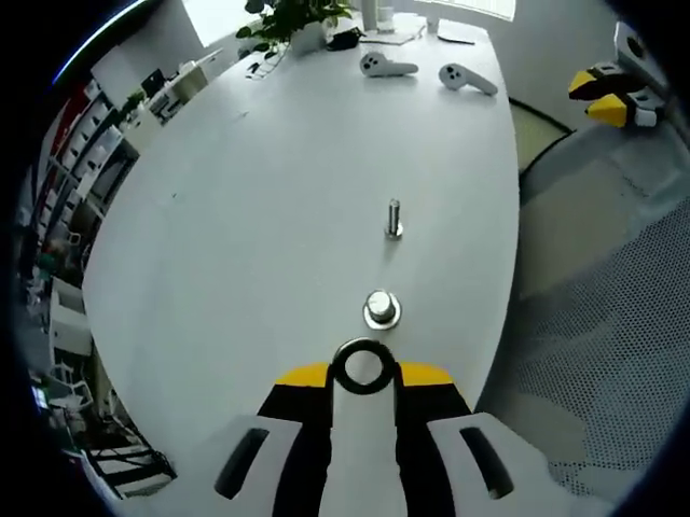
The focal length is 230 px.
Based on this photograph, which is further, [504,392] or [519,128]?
[519,128]

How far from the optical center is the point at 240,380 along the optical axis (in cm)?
21.6

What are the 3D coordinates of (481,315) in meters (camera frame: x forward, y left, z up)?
(0.212, -0.128, -0.055)

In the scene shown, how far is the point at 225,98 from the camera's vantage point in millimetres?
487

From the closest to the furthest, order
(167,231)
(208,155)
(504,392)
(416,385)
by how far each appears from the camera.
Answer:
(416,385) < (504,392) < (167,231) < (208,155)

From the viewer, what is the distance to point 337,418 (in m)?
0.194

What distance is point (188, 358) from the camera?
231mm

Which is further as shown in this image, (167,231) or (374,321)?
(167,231)

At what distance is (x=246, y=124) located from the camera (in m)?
0.388

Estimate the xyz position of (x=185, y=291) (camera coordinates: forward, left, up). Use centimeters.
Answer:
(26.6, 25.7, -4.3)

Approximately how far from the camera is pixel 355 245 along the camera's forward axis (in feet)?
0.836

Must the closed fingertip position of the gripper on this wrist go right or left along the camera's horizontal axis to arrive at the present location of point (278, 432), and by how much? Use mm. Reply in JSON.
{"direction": "left", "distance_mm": 22}

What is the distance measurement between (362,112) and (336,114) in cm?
4.7

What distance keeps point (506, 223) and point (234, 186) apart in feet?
1.318

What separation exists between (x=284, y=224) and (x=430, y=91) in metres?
0.397

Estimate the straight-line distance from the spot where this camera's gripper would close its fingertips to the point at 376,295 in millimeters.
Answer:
51

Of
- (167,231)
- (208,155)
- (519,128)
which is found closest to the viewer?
(167,231)

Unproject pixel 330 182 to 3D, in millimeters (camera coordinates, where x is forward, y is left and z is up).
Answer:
(291, 39, 107)

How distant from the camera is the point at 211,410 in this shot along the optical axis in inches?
8.03

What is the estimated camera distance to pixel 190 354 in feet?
0.763

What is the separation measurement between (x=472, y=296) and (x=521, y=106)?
7.565 ft

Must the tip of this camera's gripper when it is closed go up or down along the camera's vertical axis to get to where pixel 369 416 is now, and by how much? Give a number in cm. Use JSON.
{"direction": "down", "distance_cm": 10.4}

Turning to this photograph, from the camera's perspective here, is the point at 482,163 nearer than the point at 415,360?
No

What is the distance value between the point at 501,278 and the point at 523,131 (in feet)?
5.996

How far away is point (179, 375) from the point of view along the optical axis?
0.223 metres

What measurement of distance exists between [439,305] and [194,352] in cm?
31.6

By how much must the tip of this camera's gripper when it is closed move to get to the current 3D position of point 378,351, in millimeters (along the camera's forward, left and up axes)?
(3, -14, -2)
